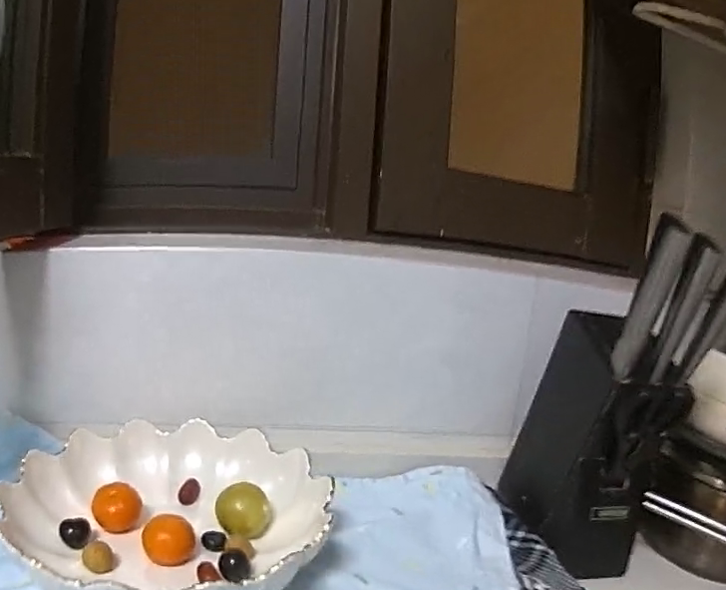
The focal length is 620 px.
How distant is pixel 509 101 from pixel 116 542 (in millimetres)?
630

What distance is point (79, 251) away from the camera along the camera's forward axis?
55.8cm

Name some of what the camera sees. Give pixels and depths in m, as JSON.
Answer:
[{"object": "oranges", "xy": [117, 506], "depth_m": 0.477}, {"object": "bowl", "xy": [279, 481], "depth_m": 0.540}, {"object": "knife block", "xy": [589, 441], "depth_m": 0.488}]

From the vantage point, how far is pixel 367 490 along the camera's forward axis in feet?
1.985

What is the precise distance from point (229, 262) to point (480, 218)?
0.288m

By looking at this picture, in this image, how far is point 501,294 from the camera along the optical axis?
2.120 feet

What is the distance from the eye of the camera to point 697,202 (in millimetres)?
664

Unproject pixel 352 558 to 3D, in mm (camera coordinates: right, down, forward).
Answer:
(-6, 224, 494)

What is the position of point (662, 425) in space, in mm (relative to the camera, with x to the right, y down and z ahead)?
(254, 94, 466)

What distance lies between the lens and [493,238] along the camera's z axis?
0.705m

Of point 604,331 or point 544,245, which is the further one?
point 544,245

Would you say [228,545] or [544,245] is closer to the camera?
[228,545]

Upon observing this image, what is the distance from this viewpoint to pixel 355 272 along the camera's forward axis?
0.614 meters

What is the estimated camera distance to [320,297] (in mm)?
613

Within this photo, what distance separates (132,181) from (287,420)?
344 millimetres

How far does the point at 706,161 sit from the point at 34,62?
0.720 metres

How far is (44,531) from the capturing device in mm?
443
